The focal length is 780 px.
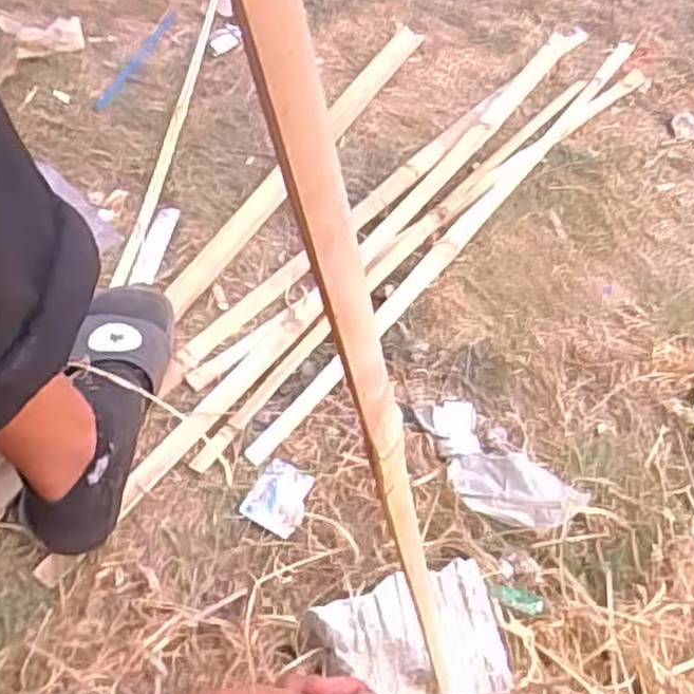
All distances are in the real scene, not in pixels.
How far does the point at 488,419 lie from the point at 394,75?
526 millimetres

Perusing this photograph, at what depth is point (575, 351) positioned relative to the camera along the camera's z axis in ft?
2.634

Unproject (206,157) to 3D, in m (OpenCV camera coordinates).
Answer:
(-0.169, -0.229, 0.937)

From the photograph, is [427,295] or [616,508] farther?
[427,295]

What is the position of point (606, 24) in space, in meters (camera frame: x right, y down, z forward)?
(0.393, -0.487, 1.151)

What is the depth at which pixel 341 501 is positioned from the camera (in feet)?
2.236

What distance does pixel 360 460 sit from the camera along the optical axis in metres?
0.700

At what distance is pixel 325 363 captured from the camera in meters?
0.767

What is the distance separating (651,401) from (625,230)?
0.779 feet

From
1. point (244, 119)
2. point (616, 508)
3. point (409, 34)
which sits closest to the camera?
point (616, 508)

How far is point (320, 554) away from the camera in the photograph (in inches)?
25.22

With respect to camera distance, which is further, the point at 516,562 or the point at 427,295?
the point at 427,295

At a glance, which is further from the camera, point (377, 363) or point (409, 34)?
point (409, 34)

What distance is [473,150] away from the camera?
94.2cm

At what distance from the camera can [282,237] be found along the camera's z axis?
0.873 metres

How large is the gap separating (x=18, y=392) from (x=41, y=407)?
8.2 centimetres

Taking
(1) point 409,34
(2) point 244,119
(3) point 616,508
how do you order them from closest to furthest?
(3) point 616,508 → (2) point 244,119 → (1) point 409,34

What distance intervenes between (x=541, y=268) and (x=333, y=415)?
301 mm

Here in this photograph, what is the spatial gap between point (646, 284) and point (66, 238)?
650 millimetres

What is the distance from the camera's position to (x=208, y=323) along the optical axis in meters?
0.789

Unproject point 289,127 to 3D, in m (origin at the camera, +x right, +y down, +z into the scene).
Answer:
(-0.014, -0.055, 0.193)

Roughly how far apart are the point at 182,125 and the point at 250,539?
54.2 centimetres

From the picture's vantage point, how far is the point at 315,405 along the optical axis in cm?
73.0
